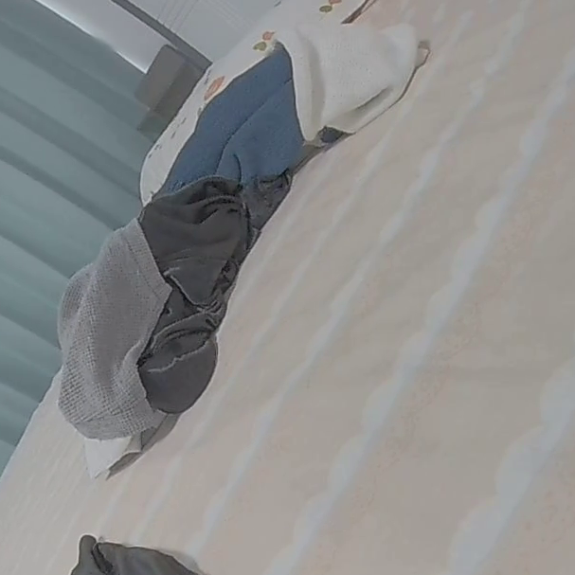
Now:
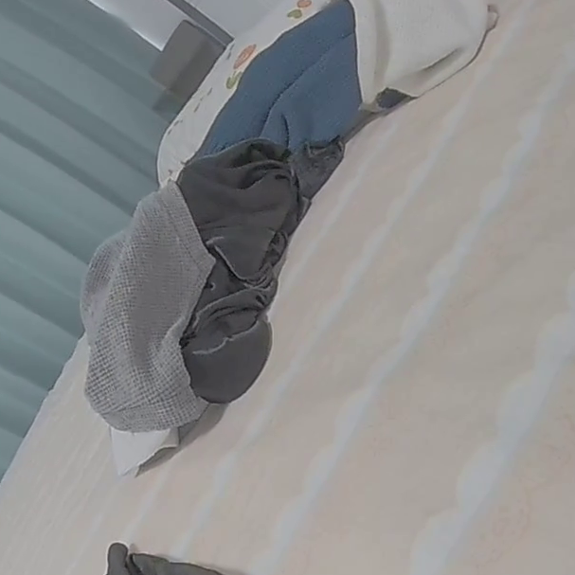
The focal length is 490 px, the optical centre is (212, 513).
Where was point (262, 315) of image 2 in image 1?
[211, 336]
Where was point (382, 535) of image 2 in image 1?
[276, 515]
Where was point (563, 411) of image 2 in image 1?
[407, 410]
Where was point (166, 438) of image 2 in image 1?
[128, 444]
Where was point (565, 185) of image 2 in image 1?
[442, 218]
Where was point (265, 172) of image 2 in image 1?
[218, 207]
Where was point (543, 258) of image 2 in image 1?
[414, 284]
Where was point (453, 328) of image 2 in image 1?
[343, 346]
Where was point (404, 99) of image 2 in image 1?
[341, 136]
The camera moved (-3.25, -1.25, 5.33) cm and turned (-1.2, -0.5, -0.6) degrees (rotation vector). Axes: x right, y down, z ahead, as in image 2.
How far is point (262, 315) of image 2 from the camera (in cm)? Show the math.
In image 1: (211, 336)
Lens distortion: too large to triangulate
Depth by eye ~ 35.0 cm
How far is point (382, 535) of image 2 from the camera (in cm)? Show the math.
In image 1: (276, 515)
Lens distortion: small
Corrected for the turn = (276, 515) rotated by (1.2, 0.5, 0.6) degrees = (280, 505)
Shift in x = 280 - 382 = -102 px
Pixels from centre = 280 - 212 = 68 px
Depth = (focal length * move right - pixels from centre * move ahead) / shift = (490 * (-3.25) - 68 * 5.33) / (-102) = (-1592.5 - 362.44) / (-102) = -1954.94 / (-102) = 19.2 cm
